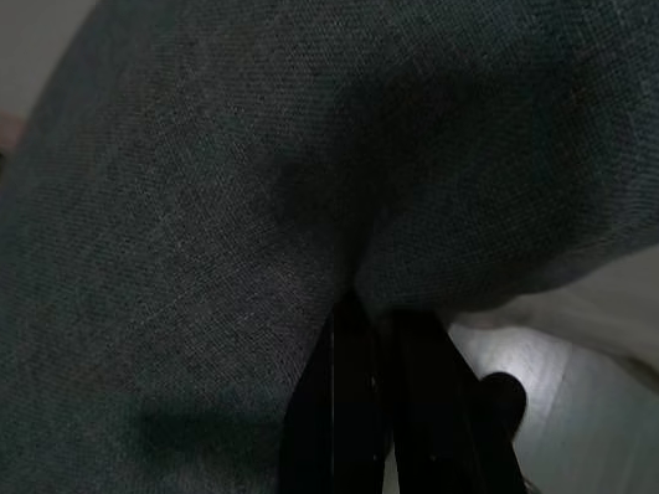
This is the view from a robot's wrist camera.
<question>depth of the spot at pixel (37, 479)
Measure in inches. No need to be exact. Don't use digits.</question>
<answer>four inches</answer>
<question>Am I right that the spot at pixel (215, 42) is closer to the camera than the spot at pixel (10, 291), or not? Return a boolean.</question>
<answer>true</answer>
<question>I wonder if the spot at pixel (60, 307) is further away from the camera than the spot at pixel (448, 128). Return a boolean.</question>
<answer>true</answer>
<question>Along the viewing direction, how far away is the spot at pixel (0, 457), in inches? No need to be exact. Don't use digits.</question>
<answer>four inches</answer>
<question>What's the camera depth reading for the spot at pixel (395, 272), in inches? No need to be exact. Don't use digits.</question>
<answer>four inches</answer>
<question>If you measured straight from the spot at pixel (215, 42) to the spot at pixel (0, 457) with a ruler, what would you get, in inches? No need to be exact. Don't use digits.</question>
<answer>four inches</answer>
